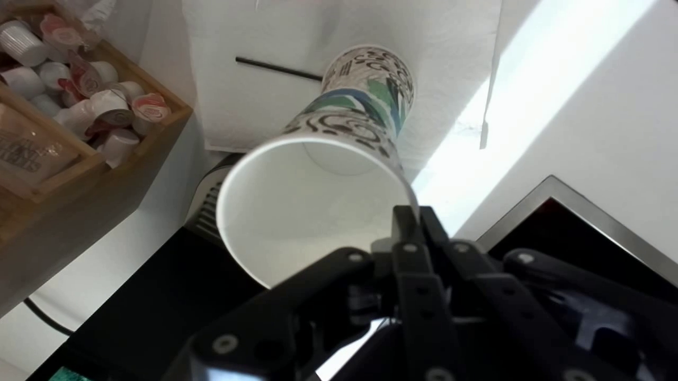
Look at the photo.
camera-to-point at (x=408, y=324) distance: 3.3in
camera range to the point at (x=31, y=307): 25.1in
the point at (x=199, y=62) camera range: 15.2in
